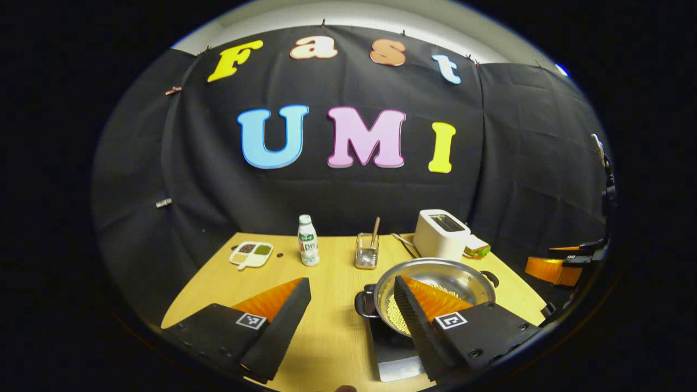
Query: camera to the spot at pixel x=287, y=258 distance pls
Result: 0.580 meters.
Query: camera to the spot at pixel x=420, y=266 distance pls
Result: 0.362 meters.
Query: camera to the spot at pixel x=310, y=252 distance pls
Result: 0.531 meters.
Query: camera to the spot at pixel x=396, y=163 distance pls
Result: 0.788 meters.
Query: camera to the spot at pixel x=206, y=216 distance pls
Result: 0.679 meters.
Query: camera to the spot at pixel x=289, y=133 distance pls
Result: 0.686 meters.
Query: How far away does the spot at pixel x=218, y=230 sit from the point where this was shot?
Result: 0.713 meters.
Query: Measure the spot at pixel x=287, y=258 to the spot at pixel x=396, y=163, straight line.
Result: 0.656 meters.
